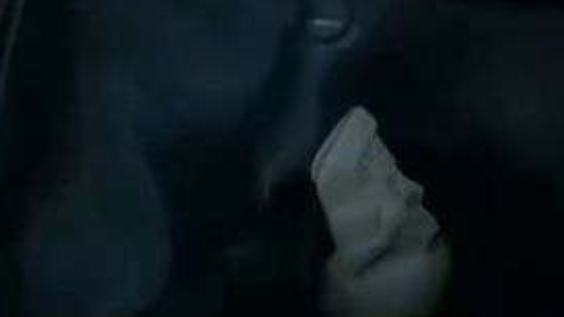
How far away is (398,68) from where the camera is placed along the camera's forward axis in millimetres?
119

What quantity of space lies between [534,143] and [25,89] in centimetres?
9.6

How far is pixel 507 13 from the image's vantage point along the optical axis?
0.12m

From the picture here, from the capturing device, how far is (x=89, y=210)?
0.13m

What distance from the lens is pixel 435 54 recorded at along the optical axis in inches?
4.64

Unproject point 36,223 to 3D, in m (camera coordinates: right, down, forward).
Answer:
(-0.047, 0.012, 0.133)

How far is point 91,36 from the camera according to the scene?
0.13 m

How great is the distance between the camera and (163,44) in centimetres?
12.7

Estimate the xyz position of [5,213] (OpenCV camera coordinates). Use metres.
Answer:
(-0.053, 0.010, 0.134)

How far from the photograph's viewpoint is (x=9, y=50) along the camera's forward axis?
0.433ft

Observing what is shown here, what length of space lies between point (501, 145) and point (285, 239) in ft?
0.17

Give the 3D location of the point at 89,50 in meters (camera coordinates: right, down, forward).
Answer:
(-0.037, -0.021, 0.130)

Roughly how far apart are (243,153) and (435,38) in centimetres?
4.1

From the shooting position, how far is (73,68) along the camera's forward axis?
0.427ft

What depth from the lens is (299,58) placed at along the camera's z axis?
122mm

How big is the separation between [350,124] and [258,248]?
0.04 m

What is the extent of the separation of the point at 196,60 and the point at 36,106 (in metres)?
0.03
